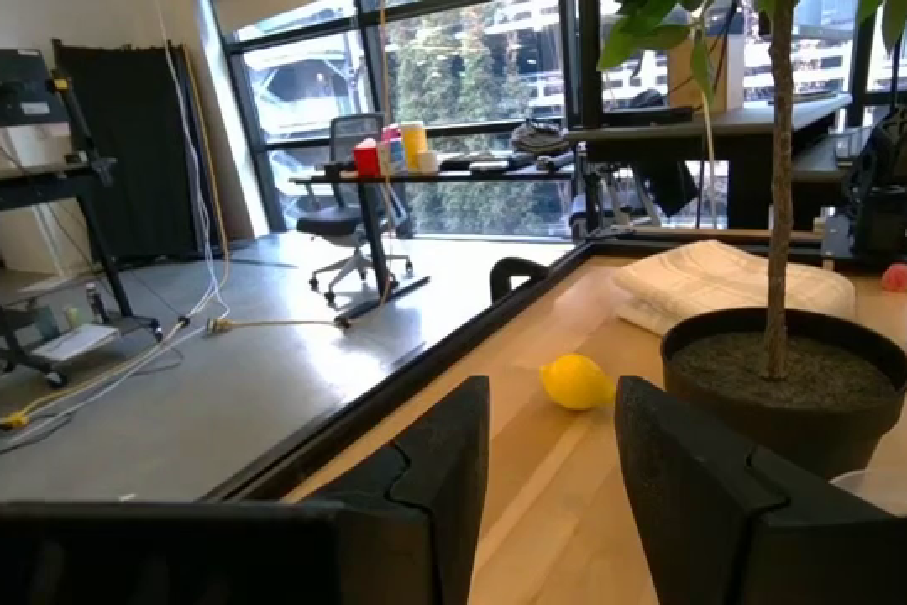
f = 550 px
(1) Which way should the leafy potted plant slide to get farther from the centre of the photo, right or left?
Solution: right
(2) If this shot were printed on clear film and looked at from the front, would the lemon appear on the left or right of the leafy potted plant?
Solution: left
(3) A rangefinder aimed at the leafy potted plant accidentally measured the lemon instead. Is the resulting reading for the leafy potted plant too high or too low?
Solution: too high
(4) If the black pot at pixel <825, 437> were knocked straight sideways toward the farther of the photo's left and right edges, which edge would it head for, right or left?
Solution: left
